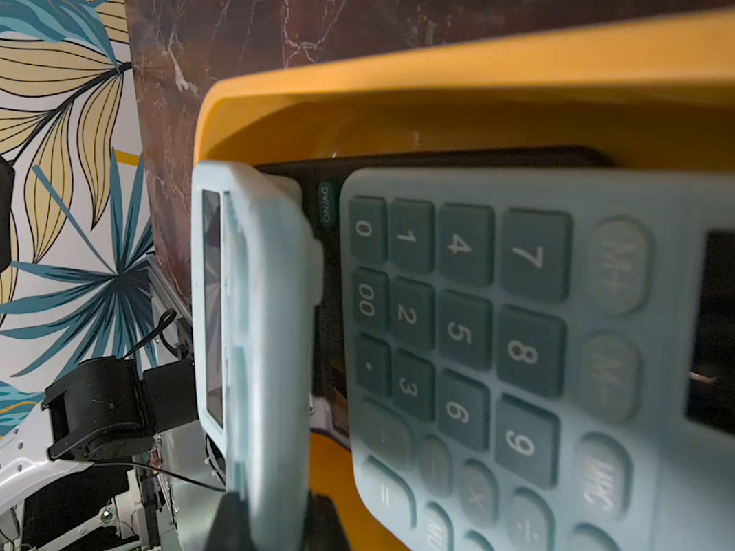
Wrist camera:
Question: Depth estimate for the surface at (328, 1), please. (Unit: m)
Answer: 0.205 m, roughly.

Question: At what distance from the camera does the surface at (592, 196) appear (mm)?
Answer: The camera is 99 mm from the surface at (592, 196).

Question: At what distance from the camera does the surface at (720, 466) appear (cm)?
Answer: 9.5 cm from the camera.

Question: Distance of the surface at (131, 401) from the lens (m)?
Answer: The camera is 0.413 m from the surface at (131, 401).

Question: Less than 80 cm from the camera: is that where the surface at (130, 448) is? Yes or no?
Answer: Yes.

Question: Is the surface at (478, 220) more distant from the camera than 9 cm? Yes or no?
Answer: Yes.

